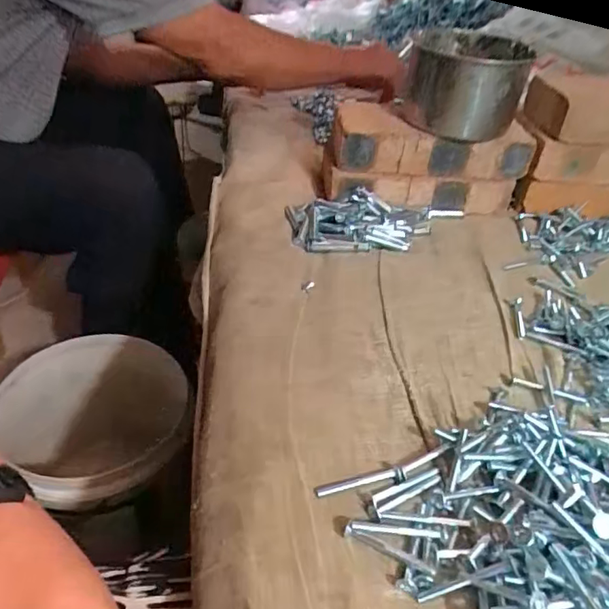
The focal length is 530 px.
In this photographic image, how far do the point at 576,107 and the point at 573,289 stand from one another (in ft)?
0.701

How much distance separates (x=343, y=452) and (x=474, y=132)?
42.0 cm

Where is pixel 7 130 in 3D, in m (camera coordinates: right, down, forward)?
(-0.499, -0.292, 0.885)

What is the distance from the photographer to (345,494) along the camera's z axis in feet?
1.107

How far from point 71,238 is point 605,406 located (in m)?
0.828

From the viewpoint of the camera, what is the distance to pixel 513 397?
1.342 feet

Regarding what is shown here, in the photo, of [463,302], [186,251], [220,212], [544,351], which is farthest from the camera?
[186,251]

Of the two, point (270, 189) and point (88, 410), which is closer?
point (270, 189)

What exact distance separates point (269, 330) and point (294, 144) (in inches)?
17.53

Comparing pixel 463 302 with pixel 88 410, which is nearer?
pixel 463 302

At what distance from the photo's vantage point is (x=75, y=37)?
981mm

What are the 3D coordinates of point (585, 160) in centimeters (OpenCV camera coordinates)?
(33.9, -17.3, 63.5)

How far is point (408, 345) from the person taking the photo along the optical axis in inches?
17.62

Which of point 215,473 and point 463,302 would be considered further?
point 463,302

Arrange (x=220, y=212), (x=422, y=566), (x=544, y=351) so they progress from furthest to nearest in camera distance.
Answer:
1. (x=220, y=212)
2. (x=544, y=351)
3. (x=422, y=566)

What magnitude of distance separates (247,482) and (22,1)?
2.374 feet

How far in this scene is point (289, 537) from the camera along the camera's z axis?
316 millimetres

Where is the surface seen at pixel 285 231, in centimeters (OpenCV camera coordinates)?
(-2.2, -8.2, 59.4)

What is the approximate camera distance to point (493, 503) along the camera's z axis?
0.330 m

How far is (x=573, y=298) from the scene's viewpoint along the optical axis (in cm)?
53.2

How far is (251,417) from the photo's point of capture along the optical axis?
0.389 metres

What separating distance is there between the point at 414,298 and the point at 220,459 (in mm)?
247

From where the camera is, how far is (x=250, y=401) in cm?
40.2
